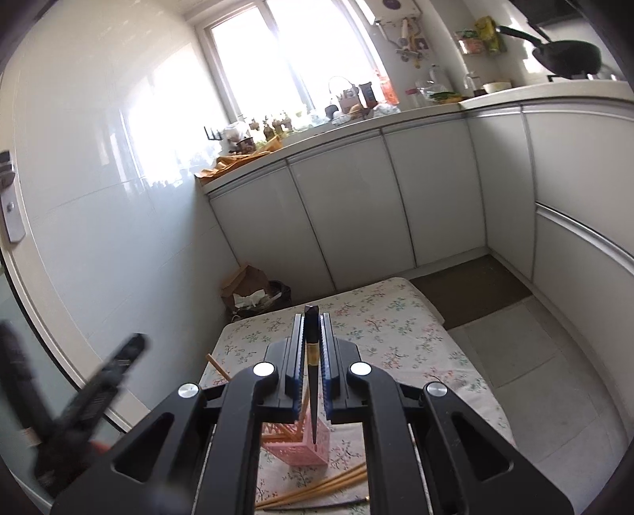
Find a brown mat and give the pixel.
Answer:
(471,285)

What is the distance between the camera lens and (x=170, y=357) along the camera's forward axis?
578 millimetres

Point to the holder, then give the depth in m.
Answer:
(305, 447), 0.246 m

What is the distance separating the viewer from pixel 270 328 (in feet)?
2.156

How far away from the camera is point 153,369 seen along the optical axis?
0.501 meters

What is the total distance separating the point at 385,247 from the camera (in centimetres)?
102.6

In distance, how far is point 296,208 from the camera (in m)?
0.987

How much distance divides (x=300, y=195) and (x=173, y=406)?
960mm

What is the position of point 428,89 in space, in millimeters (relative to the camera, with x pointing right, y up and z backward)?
(590, 890, -915)

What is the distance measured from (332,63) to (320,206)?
3.631ft

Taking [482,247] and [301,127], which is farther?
[301,127]

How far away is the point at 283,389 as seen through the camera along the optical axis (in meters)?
0.067

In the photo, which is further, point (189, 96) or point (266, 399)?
point (189, 96)

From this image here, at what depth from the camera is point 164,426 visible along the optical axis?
50 mm

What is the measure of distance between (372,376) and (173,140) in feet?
3.645

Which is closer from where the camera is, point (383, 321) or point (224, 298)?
point (383, 321)

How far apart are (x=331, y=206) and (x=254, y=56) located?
1.325 meters

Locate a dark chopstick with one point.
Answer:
(311, 356)

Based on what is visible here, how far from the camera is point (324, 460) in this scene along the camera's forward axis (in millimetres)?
273

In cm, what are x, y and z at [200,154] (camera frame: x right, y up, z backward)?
(-54.6, 52.6, -101.2)
